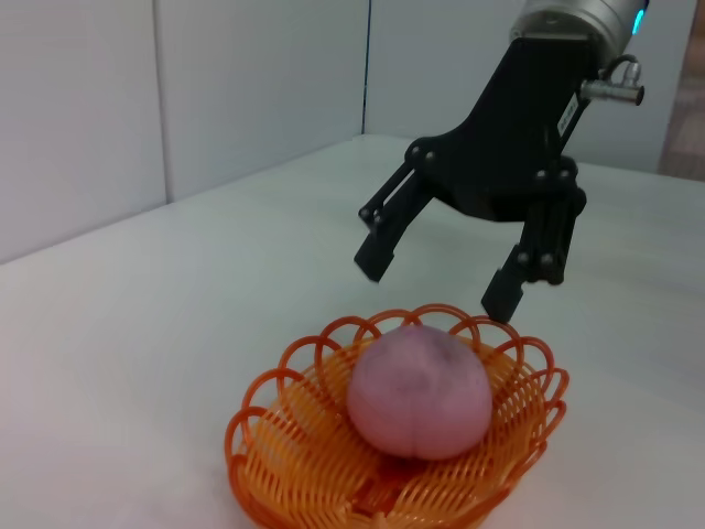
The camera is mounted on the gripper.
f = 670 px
Along the camera's viewing axis, the basket at (x=289, y=439) is 11 inches out.
The estimated depth of the peach at (x=419, y=388) from the camera is 11 inches.
Along the viewing axis, the spot at (x=367, y=19) lies beyond the spot at (x=474, y=223) by 8 inches.
Measured from the camera, the spot at (x=377, y=511) is 10 inches away.
